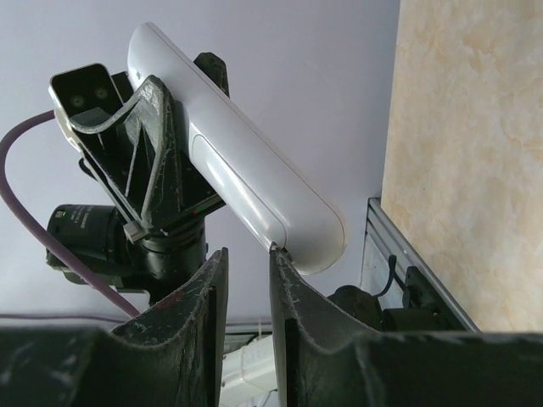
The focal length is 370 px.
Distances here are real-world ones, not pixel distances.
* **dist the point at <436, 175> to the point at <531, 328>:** 20 centimeters.
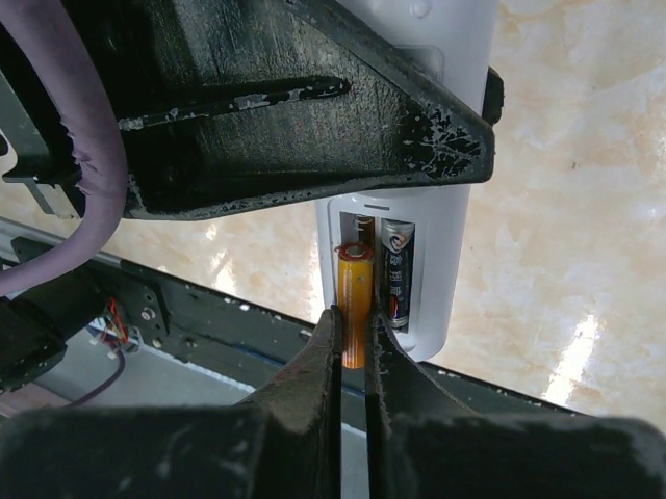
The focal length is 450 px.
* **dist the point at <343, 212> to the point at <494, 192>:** 16 centimeters.
